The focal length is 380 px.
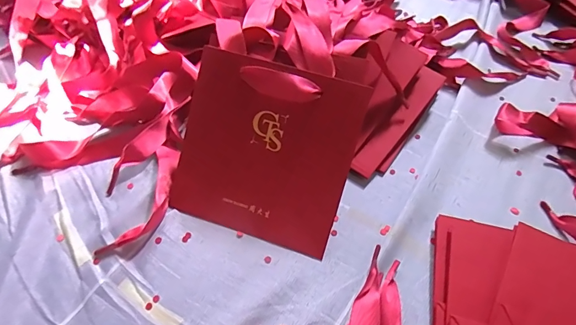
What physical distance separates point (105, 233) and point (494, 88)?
0.42 m

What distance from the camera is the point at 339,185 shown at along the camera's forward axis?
0.30m

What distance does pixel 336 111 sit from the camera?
292 millimetres

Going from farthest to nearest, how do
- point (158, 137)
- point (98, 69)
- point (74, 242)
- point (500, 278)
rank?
point (98, 69)
point (158, 137)
point (74, 242)
point (500, 278)

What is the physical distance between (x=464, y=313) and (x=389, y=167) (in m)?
0.14

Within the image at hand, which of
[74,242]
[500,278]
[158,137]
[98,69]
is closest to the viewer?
[500,278]

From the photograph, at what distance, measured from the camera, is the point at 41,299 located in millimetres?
282

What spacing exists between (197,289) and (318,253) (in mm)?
98

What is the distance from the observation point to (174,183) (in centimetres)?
32.5

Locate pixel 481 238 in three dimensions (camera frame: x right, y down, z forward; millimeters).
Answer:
(148, 58, 291)

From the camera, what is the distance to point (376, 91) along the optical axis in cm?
36.9

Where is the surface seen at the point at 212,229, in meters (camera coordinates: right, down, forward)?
(-0.063, 0.056, 0.318)

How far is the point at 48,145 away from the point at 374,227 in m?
0.30

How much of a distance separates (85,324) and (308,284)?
0.16 m

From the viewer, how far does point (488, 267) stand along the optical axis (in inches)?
10.82

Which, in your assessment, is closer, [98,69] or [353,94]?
[353,94]

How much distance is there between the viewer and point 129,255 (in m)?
0.30

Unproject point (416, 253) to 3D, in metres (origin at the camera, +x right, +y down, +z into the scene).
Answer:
(0.104, 0.074, 0.308)

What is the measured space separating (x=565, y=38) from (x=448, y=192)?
304mm

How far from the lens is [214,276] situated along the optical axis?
29.4 centimetres

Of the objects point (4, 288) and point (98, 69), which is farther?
point (98, 69)

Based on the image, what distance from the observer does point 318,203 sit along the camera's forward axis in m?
0.30
